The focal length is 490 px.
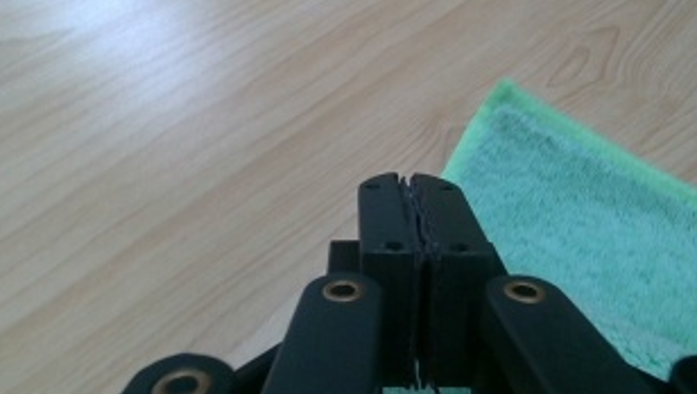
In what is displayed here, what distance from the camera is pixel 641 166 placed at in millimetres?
194

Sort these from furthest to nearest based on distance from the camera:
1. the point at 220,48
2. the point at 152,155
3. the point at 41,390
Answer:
the point at 220,48 → the point at 152,155 → the point at 41,390

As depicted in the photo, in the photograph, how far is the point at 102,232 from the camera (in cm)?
17.9

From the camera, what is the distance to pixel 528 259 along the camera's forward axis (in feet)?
0.562

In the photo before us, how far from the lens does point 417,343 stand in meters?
0.086

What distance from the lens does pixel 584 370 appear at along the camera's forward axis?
59 millimetres

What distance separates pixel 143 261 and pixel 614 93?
20.8cm

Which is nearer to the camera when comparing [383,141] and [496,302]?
[496,302]

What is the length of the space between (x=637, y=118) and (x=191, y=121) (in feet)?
0.624

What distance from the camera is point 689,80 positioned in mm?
223

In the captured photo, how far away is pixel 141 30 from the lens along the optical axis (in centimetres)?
23.9

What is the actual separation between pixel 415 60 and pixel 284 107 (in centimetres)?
6.5

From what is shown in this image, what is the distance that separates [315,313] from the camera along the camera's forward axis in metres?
0.071

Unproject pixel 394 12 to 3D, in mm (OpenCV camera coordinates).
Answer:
(23, -91, 248)

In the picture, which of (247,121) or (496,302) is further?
(247,121)

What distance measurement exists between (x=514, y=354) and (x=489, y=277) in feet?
0.064

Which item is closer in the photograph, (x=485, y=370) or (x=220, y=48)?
(x=485, y=370)

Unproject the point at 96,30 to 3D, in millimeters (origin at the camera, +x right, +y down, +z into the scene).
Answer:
(-117, -77, 239)

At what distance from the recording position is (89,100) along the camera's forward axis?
21.4cm

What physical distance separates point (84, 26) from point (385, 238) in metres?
0.219

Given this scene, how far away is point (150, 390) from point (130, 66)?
0.648 feet

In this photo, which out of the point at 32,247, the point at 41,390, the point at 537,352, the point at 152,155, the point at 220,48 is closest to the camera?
the point at 537,352

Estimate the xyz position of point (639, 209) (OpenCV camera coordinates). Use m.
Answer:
(0.112, 0.005, 0.183)
